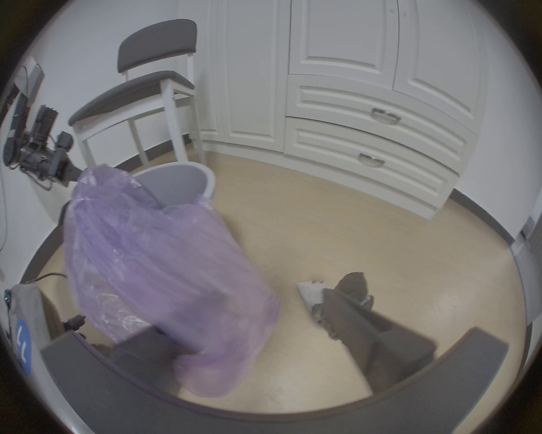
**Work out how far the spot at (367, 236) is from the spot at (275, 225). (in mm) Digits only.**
305

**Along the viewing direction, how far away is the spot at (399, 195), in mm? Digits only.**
522

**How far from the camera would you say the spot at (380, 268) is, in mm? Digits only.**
339

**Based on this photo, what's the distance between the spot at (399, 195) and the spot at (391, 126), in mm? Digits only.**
304

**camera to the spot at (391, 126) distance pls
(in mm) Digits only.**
382

